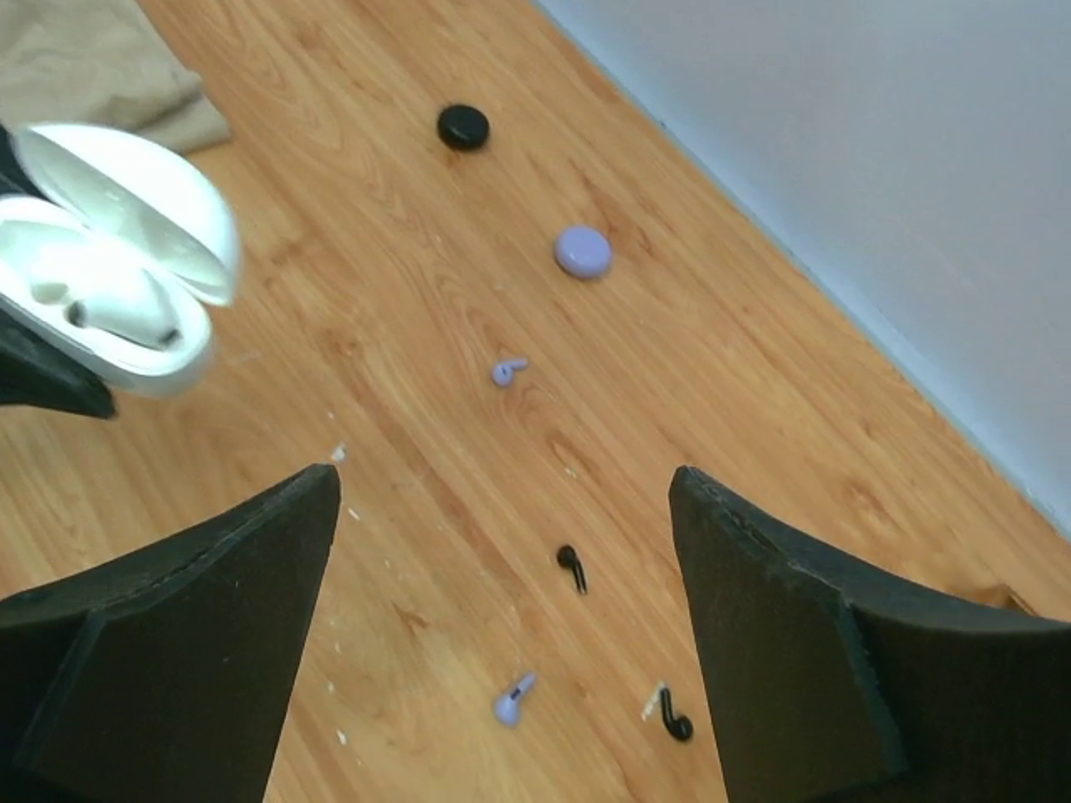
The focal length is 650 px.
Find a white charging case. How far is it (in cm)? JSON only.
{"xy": [117, 188], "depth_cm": 12.1}
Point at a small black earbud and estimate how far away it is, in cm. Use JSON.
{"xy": [566, 556], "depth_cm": 42.7}
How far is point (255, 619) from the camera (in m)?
0.107
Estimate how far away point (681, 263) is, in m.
0.605
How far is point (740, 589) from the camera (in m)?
0.103
